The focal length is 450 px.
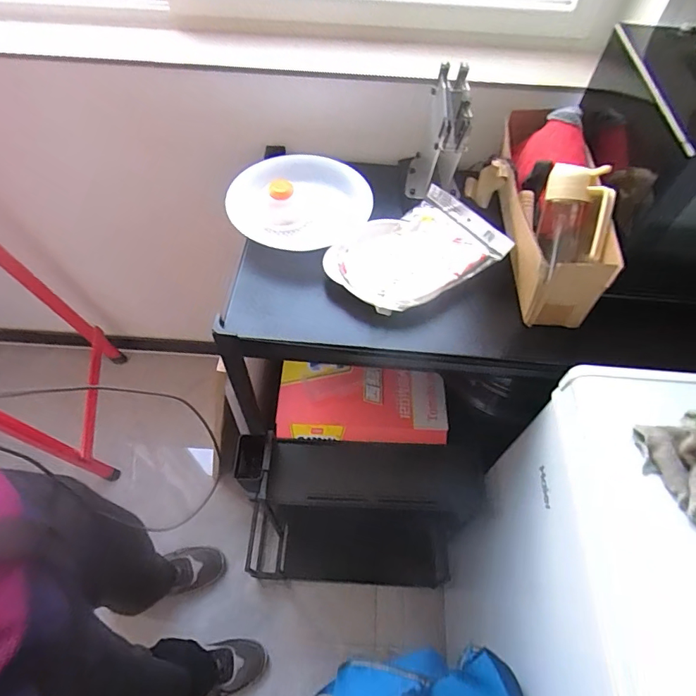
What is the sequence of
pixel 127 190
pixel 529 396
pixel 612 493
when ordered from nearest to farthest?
1. pixel 612 493
2. pixel 529 396
3. pixel 127 190

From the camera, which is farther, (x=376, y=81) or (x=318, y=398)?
(x=318, y=398)

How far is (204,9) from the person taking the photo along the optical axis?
0.857 metres

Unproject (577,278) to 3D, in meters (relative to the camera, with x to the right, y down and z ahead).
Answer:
(0.310, -0.094, 0.614)

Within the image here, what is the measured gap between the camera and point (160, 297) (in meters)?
1.356

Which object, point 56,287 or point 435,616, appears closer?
point 435,616

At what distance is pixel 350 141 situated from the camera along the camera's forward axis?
905mm

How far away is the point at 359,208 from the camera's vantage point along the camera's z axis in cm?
79.8

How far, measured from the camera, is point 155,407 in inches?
57.75

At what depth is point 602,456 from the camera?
0.581 meters

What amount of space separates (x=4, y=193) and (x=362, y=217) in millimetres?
915

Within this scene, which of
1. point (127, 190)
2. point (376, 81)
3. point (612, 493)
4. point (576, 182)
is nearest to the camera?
point (612, 493)

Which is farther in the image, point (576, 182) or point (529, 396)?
point (529, 396)

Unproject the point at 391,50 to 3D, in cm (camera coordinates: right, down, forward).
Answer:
(8.8, -60.4, 92.2)

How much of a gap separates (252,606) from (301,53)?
50.97 inches

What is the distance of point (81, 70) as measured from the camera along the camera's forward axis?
2.676 feet

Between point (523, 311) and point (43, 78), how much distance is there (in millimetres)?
962

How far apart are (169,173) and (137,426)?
2.707 ft

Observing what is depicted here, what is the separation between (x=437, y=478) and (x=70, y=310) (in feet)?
3.874

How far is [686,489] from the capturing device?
494mm

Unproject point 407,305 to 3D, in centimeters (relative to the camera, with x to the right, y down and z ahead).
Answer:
(8.7, -6.2, 66.5)

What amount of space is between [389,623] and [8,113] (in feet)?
4.680

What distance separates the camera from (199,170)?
3.254 ft
